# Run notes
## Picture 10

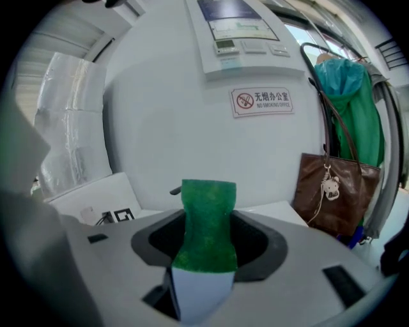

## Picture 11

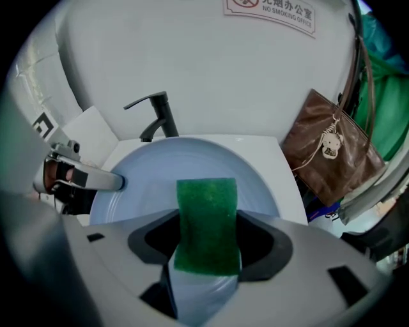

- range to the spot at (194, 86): 24.3 cm
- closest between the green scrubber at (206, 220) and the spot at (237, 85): the green scrubber at (206, 220)
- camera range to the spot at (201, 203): 9.1 cm
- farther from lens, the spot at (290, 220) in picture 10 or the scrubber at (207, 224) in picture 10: the spot at (290, 220) in picture 10
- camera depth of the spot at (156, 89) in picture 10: 35.0 cm
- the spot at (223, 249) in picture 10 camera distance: 8.6 cm
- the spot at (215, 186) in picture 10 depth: 9.7 cm
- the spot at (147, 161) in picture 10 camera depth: 41.9 cm
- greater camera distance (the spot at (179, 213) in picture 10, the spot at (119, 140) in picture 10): the spot at (119, 140) in picture 10
